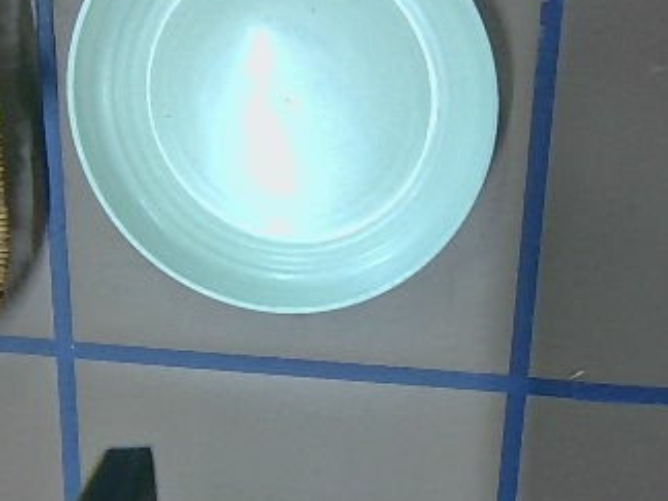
What's the range from the camera to the surface at (479, 341)? Reply in plain English.
From the lens, the surface at (479, 341) is about 0.483 m away.
Tell me the distance from the viewpoint to the surface at (479, 163). Reply in plain English.
From the viewpoint of this photo, the surface at (479, 163) is 0.432 m away.
What is the direct line distance between the surface at (23, 79) and the surface at (479, 341)? Reply in plain English.
The surface at (23, 79) and the surface at (479, 341) are 0.258 m apart.
Does the surface at (491, 279) fall at a range of less than 1 m from the camera?
Yep
Distance, the surface at (491, 279) to the surface at (479, 163)? Reply in plain English.
The straight-line distance between the surface at (491, 279) and the surface at (479, 163) is 0.068 m.
distance camera the surface at (613, 440)
Reply in plain English.
The camera sees the surface at (613, 440) at a depth of 0.489 m.
Estimate, in the real 3D scene, the distance from the surface at (433, 132) to the surface at (279, 182). Reply in plain English.
The estimated distance from the surface at (279, 182) to the surface at (433, 132) is 0.078 m.
